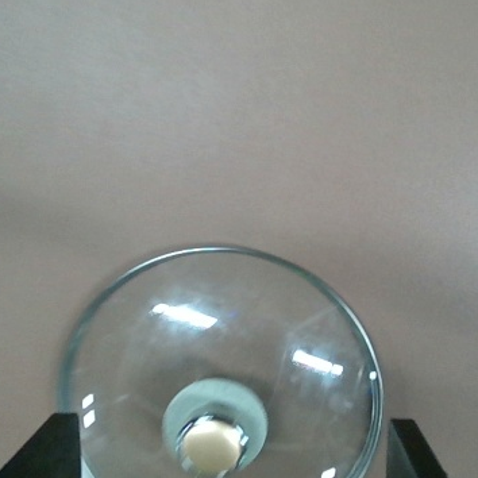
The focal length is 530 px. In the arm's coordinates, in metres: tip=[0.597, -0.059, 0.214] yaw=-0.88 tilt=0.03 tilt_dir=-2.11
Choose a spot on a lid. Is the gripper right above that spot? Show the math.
Lid: pixel (263, 324)
Where the gripper would land: (250, 299)
Offset right in the image ≈ 0.009 m
Offset up in the image ≈ -0.019 m
Image right, in the arm's axes = (cos(yaw), sin(yaw)) = (cos(-0.88), sin(-0.88)) = (0.637, -0.771)
Image up, in the arm's axes = (-sin(yaw), cos(yaw)) = (0.771, 0.637)
Move = offset right × image right + offset up × image up = 0.009 × (0.637, -0.771) + (-0.019) × (0.771, 0.637) = (-0.009, -0.019) m
Target = tip + move = (0.597, -0.059) + (-0.009, -0.019) = (0.588, -0.078) m
Length of the move = √((-0.009)² + (-0.019)²) = 0.021 m
Lined up (within 0.02 m)? 0.021 ≥ 0.02, so no
